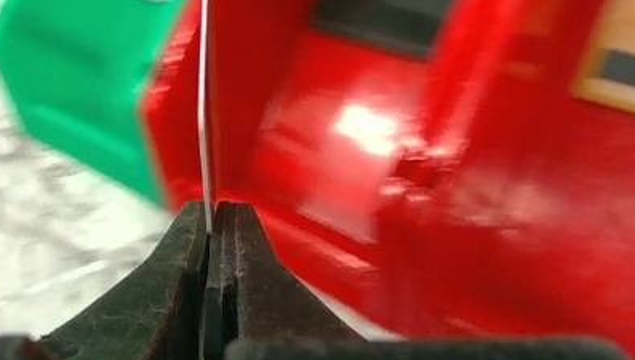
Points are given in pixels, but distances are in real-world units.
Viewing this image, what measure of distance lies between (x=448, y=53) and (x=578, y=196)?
0.087m

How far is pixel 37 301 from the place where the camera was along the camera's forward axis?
388 millimetres

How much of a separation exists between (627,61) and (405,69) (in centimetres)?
8.9

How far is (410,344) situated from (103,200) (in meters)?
0.368

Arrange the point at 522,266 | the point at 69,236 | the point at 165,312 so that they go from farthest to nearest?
1. the point at 69,236
2. the point at 522,266
3. the point at 165,312

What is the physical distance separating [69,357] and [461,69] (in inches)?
6.94

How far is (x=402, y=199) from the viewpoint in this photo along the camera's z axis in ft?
0.736

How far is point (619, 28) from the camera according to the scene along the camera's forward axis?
0.272 metres

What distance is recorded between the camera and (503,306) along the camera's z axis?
276mm

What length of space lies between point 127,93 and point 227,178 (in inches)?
3.81

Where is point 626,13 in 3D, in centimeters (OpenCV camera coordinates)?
(11.7, -6.4, 27.1)

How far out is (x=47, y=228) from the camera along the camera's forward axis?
1.299ft

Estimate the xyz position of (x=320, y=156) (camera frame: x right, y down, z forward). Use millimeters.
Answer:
(0, -12, 324)

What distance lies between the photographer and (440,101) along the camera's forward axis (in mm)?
223

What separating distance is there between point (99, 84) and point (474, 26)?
242mm

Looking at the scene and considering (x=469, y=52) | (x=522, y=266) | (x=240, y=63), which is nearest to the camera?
(x=469, y=52)

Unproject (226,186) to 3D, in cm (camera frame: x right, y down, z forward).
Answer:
(-4.5, 0.3, 33.3)

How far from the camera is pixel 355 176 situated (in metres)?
0.314

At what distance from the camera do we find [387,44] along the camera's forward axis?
1.030 feet

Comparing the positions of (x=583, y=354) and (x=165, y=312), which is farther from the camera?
(x=165, y=312)

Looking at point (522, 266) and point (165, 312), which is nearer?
point (165, 312)

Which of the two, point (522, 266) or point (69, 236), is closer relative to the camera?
point (522, 266)

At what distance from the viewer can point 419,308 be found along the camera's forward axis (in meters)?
0.246
